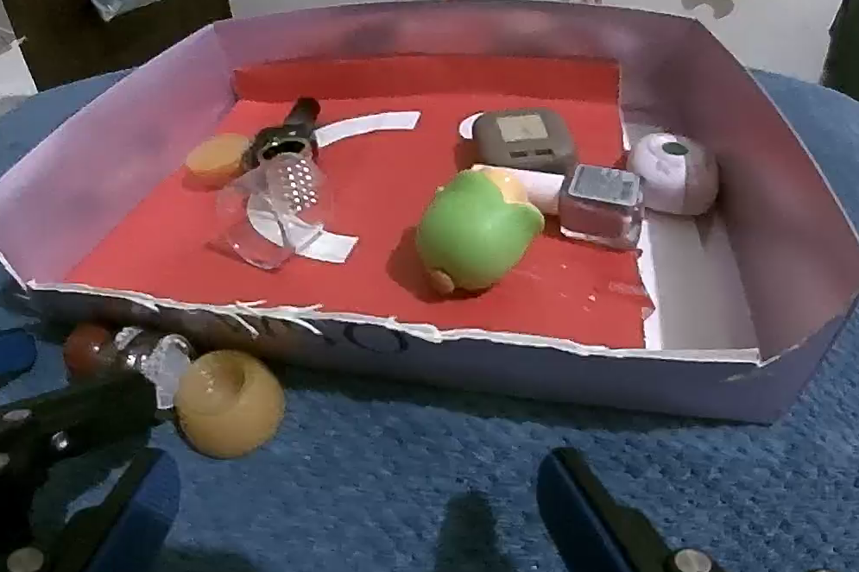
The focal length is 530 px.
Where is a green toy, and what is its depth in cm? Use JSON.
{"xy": [479, 232], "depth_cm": 17.6}
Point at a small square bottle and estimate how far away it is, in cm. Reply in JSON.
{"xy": [600, 206], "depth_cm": 18.7}
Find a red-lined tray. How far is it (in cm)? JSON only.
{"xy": [527, 348], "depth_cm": 12.9}
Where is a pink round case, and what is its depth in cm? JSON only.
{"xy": [673, 172], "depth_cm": 19.4}
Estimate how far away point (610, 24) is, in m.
0.242
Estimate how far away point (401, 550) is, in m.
0.135
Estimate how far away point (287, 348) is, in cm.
16.5
